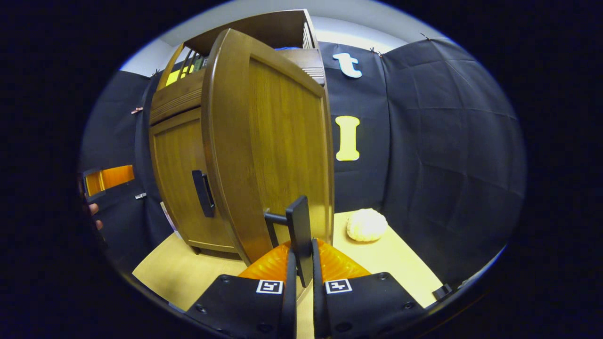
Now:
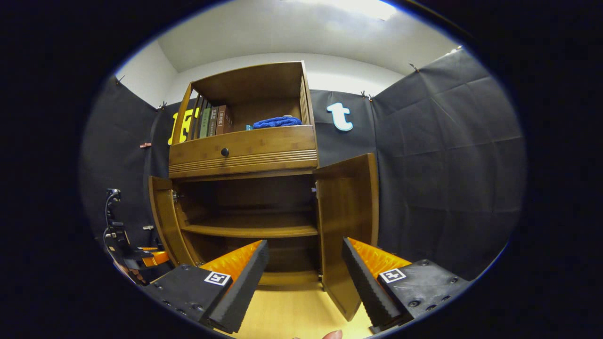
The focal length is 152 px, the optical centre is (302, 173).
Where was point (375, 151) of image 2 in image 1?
[386, 101]
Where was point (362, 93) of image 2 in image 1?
[372, 49]
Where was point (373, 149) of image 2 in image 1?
[384, 98]
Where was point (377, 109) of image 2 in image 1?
[387, 64]
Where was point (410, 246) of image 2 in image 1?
[421, 209]
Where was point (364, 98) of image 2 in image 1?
[373, 53]
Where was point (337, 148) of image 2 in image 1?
[345, 93]
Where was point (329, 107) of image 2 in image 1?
[335, 55]
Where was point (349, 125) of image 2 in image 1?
[358, 73]
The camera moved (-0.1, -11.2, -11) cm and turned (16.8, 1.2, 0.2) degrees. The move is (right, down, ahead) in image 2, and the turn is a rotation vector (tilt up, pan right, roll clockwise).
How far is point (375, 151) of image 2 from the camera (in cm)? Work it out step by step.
Match in image 1: (386, 101)
Lens distortion: too large to triangulate
Depth: about 121.4 cm
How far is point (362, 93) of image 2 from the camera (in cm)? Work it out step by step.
Match in image 1: (372, 49)
Lens distortion: too large to triangulate
Depth: about 128.3 cm
